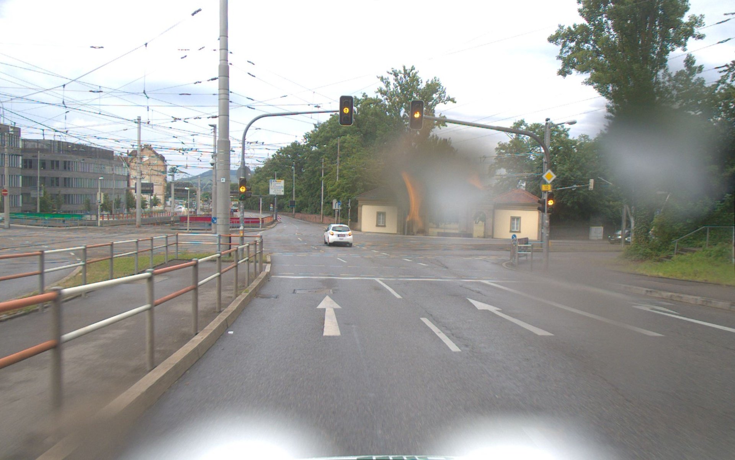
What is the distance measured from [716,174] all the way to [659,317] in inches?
788

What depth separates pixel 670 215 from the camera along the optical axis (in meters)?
30.6

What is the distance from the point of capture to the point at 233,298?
1263 centimetres

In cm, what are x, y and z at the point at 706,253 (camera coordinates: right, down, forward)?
(1333, 105, 2477)

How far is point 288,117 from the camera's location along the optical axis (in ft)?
77.0

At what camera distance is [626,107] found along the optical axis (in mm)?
28118

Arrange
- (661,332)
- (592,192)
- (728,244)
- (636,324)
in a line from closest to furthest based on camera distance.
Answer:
(661,332) → (636,324) → (728,244) → (592,192)

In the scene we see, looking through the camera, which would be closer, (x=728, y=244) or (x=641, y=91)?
(x=728, y=244)

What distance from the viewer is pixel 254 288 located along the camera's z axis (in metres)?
14.4

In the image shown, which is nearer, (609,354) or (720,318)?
(609,354)

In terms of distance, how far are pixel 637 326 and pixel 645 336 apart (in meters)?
1.15

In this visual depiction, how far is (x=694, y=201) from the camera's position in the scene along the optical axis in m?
30.0

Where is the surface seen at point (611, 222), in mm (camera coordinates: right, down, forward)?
(29678, -509, 77179)

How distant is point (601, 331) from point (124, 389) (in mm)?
7407

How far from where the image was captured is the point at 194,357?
7.02 meters

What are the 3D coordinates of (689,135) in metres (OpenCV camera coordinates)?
(16.04, -4.41, 31.41)

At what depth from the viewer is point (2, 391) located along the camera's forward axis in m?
5.53

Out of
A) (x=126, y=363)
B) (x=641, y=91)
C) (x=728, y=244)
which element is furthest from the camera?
(x=641, y=91)

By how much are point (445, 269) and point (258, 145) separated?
13.2 metres

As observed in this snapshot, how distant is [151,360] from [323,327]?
425cm

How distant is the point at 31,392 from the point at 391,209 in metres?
71.4

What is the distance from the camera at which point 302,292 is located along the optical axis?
49.4 feet

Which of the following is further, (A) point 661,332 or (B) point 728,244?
(B) point 728,244
